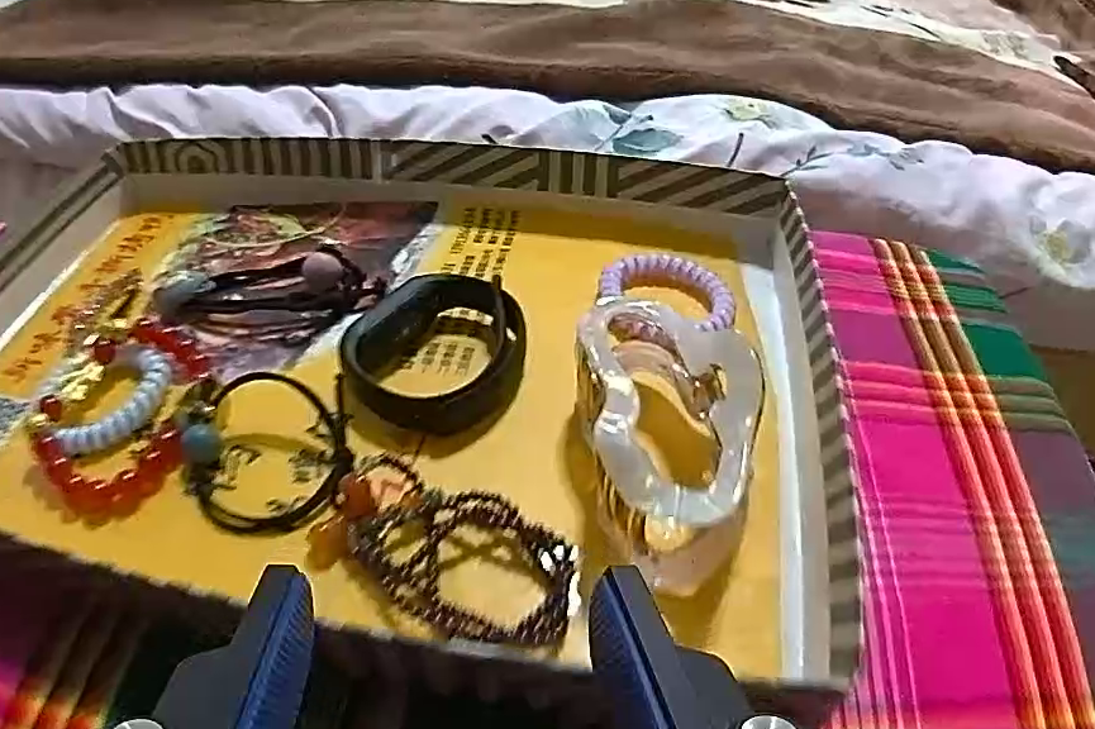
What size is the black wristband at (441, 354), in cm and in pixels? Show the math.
True span ≈ 5.9 cm
Opposite edges: (339, 354), (524, 354)
Apparent span = 524 − 339 = 185 px
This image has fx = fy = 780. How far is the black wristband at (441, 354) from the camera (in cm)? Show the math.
Distance from the camera = focal length × true span / apparent span = 780 × 5.9 / 185 = 24.9 cm
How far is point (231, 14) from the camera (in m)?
0.76
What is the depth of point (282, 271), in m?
0.31
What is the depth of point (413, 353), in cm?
27.0
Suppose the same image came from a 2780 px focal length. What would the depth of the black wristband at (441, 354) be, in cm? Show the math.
Distance from the camera = focal length × true span / apparent span = 2780 × 5.9 / 185 = 88.7 cm
